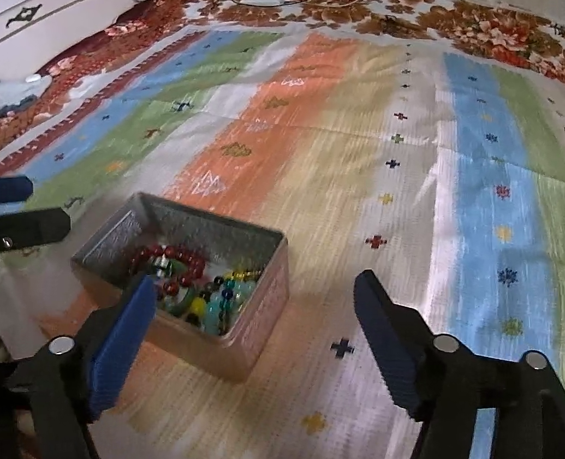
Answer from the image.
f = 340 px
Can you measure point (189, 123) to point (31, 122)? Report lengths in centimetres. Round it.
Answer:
Around 38cm.
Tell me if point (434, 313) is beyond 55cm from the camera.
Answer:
No
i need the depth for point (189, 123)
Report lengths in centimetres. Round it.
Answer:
Somewhere near 46cm.
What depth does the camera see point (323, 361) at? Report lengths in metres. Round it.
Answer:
Estimated at 0.22m.
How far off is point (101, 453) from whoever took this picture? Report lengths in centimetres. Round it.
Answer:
16cm, roughly.
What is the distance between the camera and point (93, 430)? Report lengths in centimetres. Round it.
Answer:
17cm, roughly.
